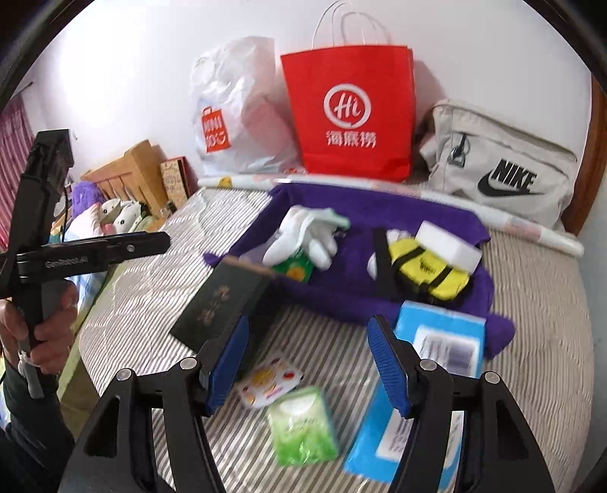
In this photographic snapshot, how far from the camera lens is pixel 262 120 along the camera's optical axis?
1.336 ft

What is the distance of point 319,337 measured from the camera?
25.5 cm

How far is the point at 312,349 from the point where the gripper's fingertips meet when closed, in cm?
13.4

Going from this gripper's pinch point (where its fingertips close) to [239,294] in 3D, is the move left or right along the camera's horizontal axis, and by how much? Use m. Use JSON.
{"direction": "left", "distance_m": 0.072}

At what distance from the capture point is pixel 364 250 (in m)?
0.323

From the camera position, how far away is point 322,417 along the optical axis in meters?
0.161

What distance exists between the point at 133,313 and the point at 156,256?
13.4 cm

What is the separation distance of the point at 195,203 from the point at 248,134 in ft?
0.714

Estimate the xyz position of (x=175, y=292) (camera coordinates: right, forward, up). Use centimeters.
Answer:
(-21.3, 33.1, -5.5)

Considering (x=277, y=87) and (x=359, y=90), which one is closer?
(x=359, y=90)

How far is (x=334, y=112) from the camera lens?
36.5cm

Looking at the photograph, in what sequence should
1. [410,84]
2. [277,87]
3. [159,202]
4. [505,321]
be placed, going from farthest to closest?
[159,202]
[277,87]
[410,84]
[505,321]

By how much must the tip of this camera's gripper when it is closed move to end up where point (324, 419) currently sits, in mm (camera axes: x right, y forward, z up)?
(12, 30, -96)

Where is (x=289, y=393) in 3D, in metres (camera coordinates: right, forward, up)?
(-0.017, 0.184, -0.121)

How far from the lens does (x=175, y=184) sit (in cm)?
81.0

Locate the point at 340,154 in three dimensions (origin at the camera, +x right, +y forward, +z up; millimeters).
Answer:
(63, 429, 206)

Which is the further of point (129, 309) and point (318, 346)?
point (129, 309)

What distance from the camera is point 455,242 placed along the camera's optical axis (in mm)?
221

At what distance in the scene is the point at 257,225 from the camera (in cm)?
35.3

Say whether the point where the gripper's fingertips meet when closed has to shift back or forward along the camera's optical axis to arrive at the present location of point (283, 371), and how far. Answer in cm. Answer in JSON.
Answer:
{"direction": "forward", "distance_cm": 8.6}

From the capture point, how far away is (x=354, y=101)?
0.335 meters

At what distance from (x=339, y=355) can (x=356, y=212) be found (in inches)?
9.16

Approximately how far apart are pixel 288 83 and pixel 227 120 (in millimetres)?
139

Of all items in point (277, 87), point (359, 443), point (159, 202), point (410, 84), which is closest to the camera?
point (359, 443)

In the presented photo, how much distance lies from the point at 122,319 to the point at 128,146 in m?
1.023

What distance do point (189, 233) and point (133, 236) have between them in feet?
1.010
